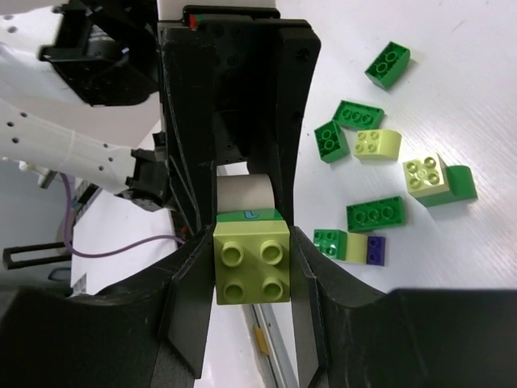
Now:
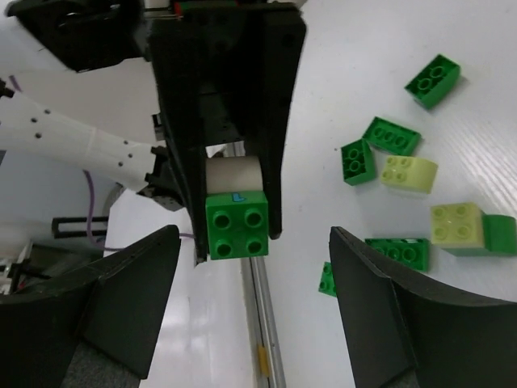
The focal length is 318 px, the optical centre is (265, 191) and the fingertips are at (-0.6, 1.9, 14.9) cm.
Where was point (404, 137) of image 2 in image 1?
[369, 114]
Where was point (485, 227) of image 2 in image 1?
[449, 176]
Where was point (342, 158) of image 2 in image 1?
[316, 140]
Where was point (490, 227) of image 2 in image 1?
[452, 176]
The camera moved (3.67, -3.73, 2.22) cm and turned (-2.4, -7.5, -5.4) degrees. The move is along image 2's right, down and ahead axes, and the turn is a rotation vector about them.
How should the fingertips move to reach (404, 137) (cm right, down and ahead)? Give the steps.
In image 1: (369, 114)
Lens distortion: small
Without the rotation = (369, 114) rotated by (2.4, 7.5, 5.4) degrees = (427, 108)
Disparity in y = 108 - 137 = -29 px
Pixels from centre = 108 - 191 = -83 px
Depth = (focal length · move down - pixels from centre · move ahead) / disparity = (318 · (-3.73) - (-83) · 2.22) / (-29) = (-1186.14 - (-184.26)) / (-29) = -1001.88 / (-29) = 34.5 cm
Right of the camera = (x - centre x) · depth / focal length = (404 - 265) · 34.5 / 318 = 15.1 cm
Down from the camera = (y - centre y) · depth / focal length = (137 - 191) · 34.5 / 318 = -5.9 cm
From the fingertips = (right, down, depth) - fingertips = (15.1, -5.9, 34.5) - (-0.6, 1.9, 14.9) = (15.7, -7.8, 19.6) cm
Between the fingers? no
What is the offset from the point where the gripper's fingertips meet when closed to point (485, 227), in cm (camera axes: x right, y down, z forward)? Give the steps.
In image 1: (449, 176)
Lens distortion: small
Without the rotation = (449, 176) rotated by (2.4, 7.5, 5.4) degrees = (511, 182)
Disparity in y = 182 - 227 = -45 px
Pixels from centre = 182 - 191 = -9 px
Depth = (focal length · move down - pixels from centre · move ahead) / disparity = (318 · (-3.73) - (-9) · 2.22) / (-45) = (-1186.14 - (-19.98)) / (-45) = -1166.16 / (-45) = 25.9 cm
Right of the camera ≈ 18.2 cm
Down from the camera ≈ 3.0 cm
From the fingertips = (right, down, depth) - fingertips = (18.2, 3.0, 25.9) - (-0.6, 1.9, 14.9) = (18.8, 1.1, 11.0) cm
Between the fingers? no
